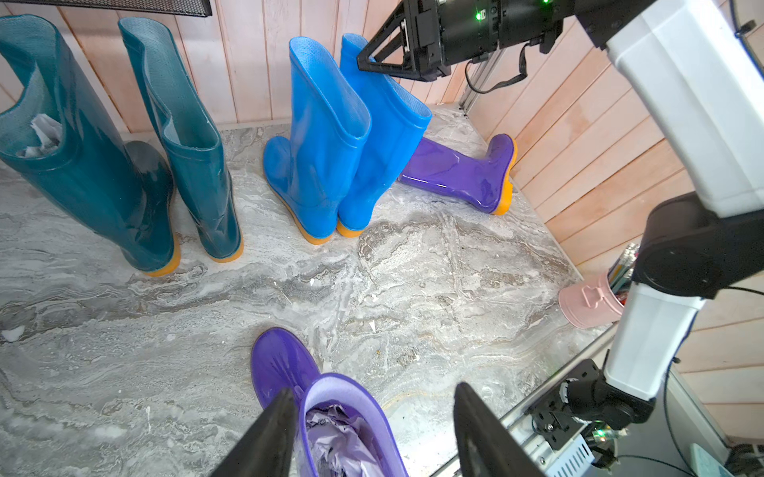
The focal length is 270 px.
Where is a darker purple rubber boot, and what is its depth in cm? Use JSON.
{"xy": [282, 361], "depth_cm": 36.3}
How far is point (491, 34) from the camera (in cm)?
27.2
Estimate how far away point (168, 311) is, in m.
0.396
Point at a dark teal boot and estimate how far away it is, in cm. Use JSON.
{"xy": [184, 126], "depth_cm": 23.9}
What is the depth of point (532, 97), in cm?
72.1
